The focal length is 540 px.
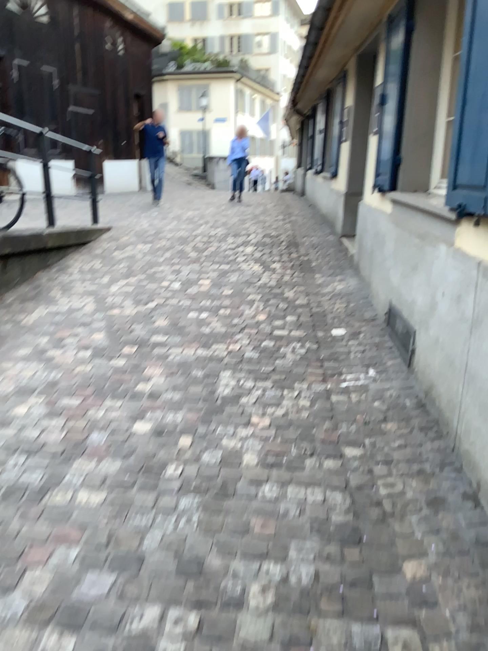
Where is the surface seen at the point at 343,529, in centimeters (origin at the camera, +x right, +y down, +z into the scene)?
(36, 76, 193)

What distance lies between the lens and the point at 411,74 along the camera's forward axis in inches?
137

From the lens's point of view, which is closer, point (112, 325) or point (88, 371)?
point (88, 371)

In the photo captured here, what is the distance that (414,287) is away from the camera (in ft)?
9.76

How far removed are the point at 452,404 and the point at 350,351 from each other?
103cm

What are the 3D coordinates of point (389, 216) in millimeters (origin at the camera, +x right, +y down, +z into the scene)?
(1006, -704, 3707)

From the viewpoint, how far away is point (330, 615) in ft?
5.21

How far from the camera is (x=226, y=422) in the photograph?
2.60 metres

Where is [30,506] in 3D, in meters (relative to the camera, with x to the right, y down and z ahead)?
(-0.80, 0.70, 2.02)

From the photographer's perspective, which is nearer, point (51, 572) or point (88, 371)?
point (51, 572)

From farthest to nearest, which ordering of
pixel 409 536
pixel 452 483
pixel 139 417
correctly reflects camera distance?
pixel 139 417 → pixel 452 483 → pixel 409 536

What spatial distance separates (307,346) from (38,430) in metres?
1.72

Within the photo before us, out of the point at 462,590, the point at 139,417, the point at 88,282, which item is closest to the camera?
the point at 462,590

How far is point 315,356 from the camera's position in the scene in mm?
3336

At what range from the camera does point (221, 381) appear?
2996 millimetres

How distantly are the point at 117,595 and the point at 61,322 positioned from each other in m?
2.44

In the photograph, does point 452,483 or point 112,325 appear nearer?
point 452,483

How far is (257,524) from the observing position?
1.94 meters

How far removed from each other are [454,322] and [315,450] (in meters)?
0.84

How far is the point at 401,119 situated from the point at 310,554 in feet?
9.42

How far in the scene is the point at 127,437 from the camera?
2.46 m

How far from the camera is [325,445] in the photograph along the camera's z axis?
2430 millimetres

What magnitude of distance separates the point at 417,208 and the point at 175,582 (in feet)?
8.08
